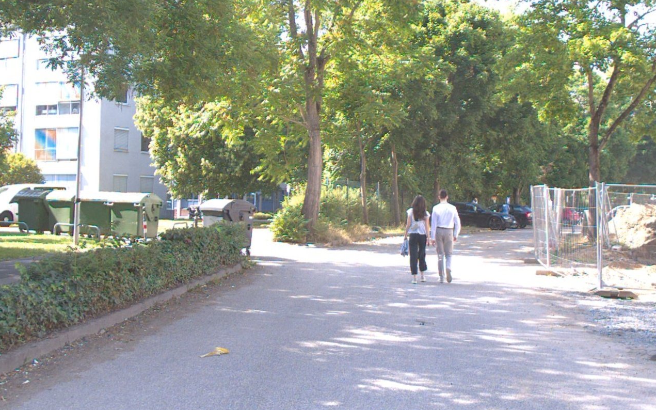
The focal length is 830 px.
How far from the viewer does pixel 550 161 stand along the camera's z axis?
70087 millimetres

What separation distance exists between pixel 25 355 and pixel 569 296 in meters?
10.4

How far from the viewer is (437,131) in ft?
128

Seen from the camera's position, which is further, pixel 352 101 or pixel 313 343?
pixel 352 101

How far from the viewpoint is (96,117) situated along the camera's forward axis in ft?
183

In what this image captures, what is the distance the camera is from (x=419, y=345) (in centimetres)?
919

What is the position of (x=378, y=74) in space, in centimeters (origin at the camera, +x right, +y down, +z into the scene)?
(187, -465, 3104)

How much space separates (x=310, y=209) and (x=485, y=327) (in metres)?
16.6

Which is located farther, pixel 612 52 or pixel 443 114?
pixel 443 114

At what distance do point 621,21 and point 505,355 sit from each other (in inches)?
833

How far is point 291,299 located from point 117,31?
5.17 metres

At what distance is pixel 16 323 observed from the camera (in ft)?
23.8

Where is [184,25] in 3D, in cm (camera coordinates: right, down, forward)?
(-213, -253, 1223)

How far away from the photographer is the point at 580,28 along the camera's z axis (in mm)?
24968

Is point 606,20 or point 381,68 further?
point 381,68

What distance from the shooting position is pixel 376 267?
64.1ft

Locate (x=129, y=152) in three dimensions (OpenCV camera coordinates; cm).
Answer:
(-1391, -351, 5808)

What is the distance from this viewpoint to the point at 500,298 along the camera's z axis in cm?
1431

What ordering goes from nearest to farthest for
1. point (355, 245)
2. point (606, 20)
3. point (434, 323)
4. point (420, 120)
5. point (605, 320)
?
1. point (434, 323)
2. point (605, 320)
3. point (606, 20)
4. point (355, 245)
5. point (420, 120)

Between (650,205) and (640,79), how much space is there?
34.0 feet

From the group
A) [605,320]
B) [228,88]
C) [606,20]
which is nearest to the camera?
[605,320]

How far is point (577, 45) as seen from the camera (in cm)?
2463

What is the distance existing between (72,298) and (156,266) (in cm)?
314
